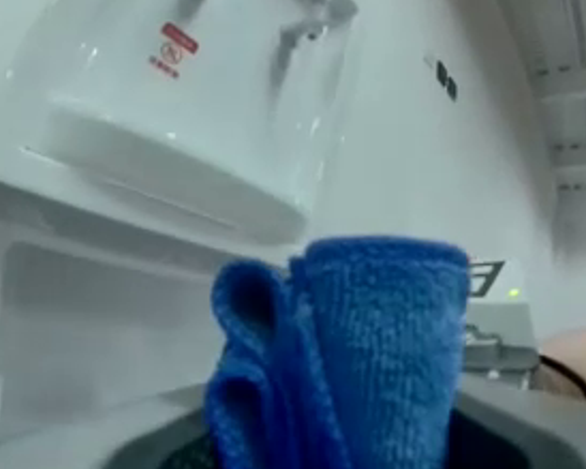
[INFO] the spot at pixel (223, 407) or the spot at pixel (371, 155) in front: spot at pixel (223, 407)
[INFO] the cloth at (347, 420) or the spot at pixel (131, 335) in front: cloth at (347, 420)
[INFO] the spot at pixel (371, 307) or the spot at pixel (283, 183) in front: spot at pixel (371, 307)
